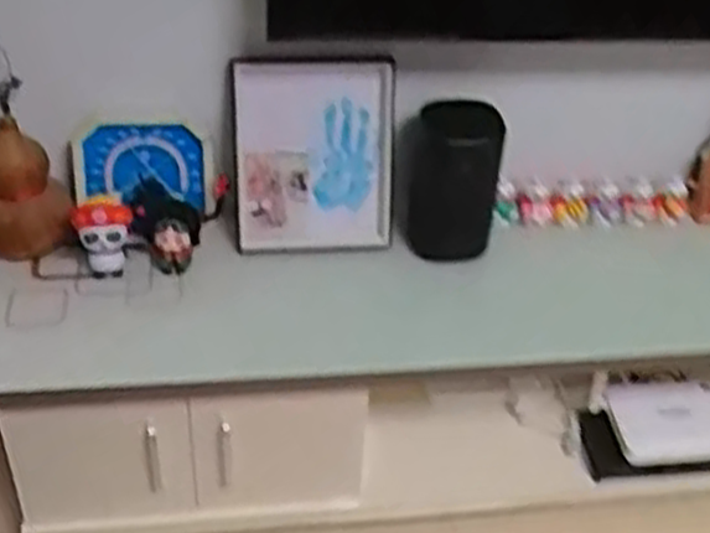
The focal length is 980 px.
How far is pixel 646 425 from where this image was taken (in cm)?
155.5

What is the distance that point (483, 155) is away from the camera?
138.7cm

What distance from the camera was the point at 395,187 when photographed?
1440 mm

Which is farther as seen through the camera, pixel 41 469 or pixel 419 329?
pixel 419 329

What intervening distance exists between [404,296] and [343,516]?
357 mm

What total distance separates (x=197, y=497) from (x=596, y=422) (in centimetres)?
64.1

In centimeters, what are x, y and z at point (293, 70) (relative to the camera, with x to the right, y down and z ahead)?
(-8.6, -27.3, 136.7)

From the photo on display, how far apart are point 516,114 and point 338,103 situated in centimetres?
26.5

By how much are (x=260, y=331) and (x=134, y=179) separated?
0.954 feet

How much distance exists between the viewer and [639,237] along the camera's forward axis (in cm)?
151.4

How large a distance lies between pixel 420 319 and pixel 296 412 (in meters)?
0.260

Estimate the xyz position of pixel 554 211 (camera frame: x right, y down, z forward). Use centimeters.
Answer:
(30.9, -8.5, 150.9)

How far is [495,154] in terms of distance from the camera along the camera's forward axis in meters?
1.383

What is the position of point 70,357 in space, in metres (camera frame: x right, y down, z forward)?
(-0.398, 0.127, 1.388)

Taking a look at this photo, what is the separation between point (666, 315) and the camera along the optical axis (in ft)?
5.067

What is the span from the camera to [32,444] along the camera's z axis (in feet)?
4.391

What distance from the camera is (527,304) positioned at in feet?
4.946

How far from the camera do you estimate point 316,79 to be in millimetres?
1378

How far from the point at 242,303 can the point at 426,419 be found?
403 millimetres
